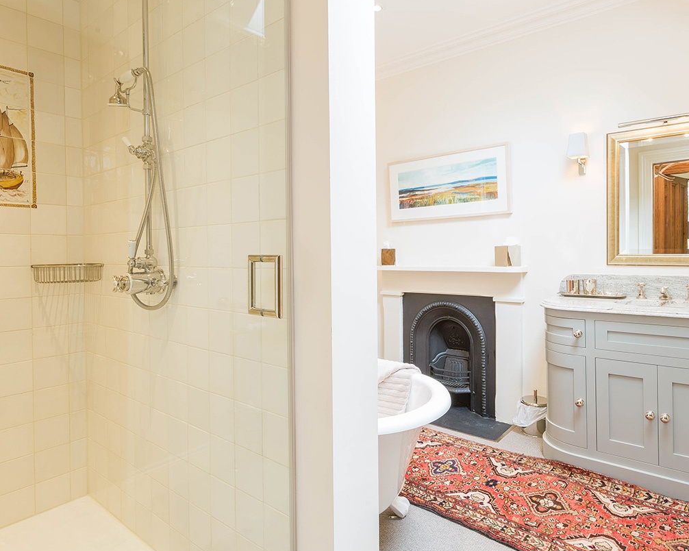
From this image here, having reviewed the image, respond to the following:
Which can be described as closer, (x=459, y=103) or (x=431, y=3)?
(x=431, y=3)

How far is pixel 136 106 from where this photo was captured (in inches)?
56.3

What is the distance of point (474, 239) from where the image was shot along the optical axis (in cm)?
330

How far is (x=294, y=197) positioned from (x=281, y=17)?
0.43 m

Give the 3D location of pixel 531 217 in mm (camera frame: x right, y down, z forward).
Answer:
(1348, -418, 3017)

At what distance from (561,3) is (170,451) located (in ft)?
10.9

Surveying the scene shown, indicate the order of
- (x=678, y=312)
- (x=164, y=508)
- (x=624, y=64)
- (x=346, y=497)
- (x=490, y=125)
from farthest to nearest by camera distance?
(x=490, y=125), (x=624, y=64), (x=678, y=312), (x=164, y=508), (x=346, y=497)

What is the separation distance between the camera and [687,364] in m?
2.04

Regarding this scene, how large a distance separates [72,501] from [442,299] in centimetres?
260

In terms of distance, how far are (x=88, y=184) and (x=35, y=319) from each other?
0.52m

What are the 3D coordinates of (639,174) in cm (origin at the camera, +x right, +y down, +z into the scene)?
(185, -63, 258)

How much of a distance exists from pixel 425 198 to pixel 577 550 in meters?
2.51

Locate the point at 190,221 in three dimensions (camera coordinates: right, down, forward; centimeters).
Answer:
(-46, -16, 131)

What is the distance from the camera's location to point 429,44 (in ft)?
10.9

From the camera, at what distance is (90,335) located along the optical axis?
5.57ft

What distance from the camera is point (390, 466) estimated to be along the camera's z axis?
171 centimetres

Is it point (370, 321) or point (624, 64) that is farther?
point (624, 64)

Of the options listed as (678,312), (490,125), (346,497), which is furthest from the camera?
(490,125)

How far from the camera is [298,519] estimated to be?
1.09 m

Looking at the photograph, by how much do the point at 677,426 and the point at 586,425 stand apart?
1.36 ft

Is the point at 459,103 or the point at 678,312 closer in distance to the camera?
the point at 678,312

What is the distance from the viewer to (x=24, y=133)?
144cm

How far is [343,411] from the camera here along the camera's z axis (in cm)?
103
